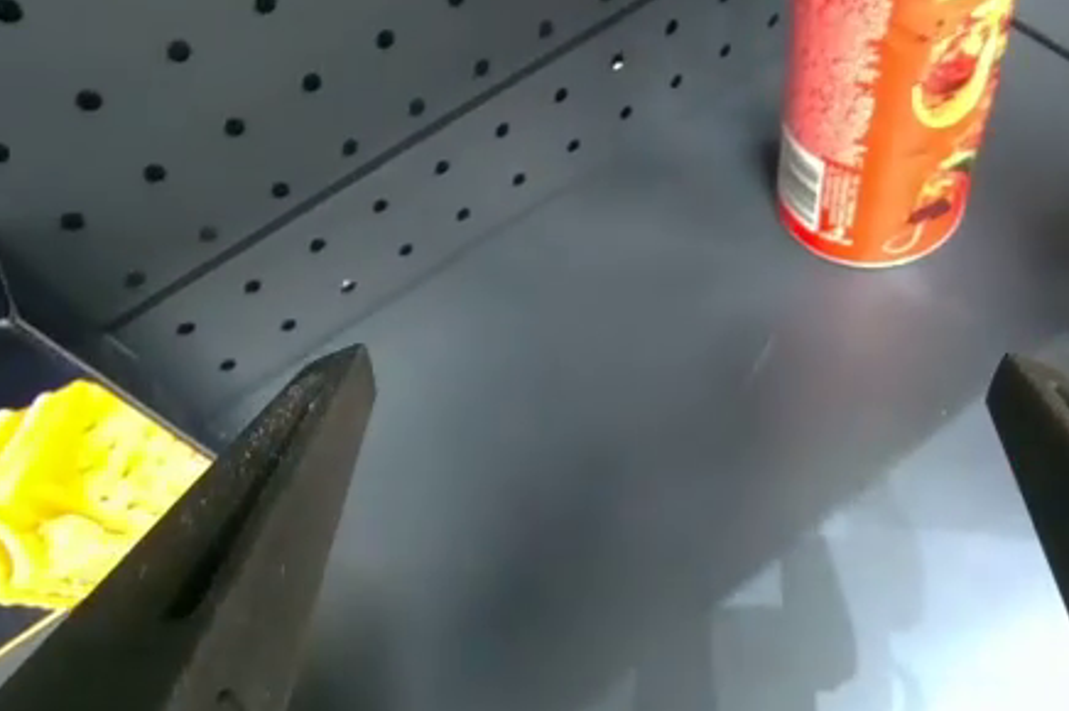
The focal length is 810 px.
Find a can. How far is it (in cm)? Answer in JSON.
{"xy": [898, 30], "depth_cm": 19.8}
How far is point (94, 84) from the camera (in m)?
0.18
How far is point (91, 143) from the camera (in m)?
0.19
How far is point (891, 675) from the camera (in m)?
0.21
